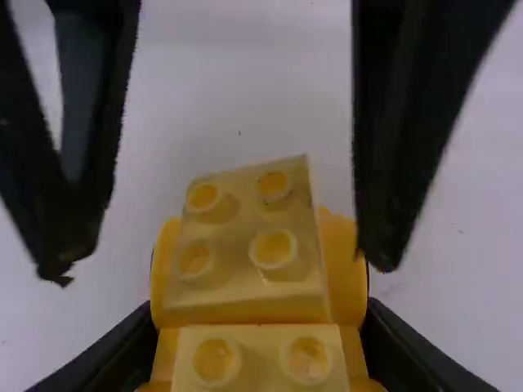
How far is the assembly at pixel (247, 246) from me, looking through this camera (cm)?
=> 7.1 cm.
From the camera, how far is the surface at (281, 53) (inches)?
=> 9.1 in.
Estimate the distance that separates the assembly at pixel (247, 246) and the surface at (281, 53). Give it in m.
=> 0.198 m.
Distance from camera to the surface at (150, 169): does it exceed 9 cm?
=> Yes.
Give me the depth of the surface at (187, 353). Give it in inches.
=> 2.4 in.
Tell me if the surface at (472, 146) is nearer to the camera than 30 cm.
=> Yes.
